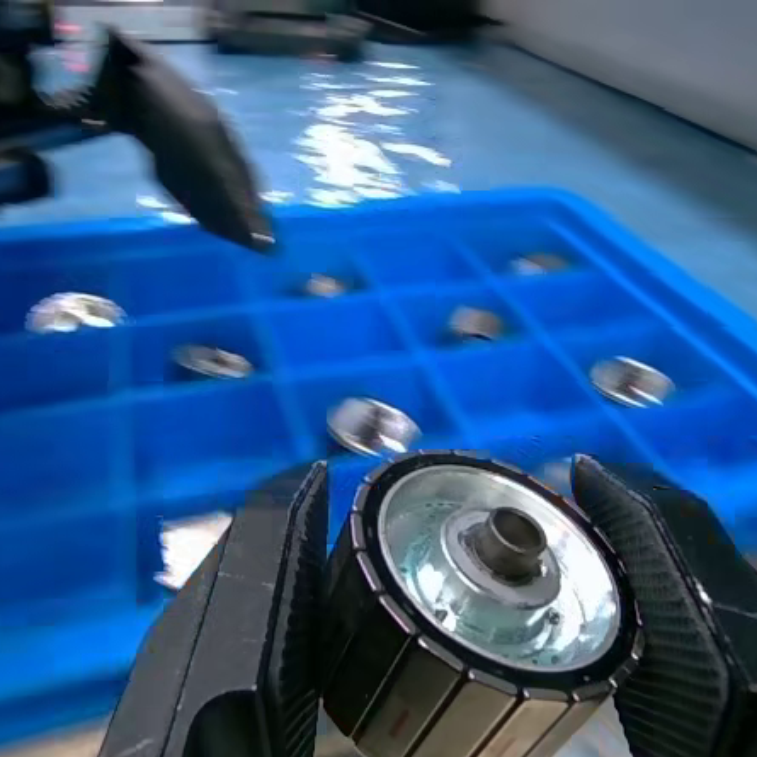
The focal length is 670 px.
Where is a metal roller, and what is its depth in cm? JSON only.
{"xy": [480, 616], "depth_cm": 7.2}
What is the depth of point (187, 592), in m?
0.070
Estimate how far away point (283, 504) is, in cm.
8.4
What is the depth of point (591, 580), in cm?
7.9
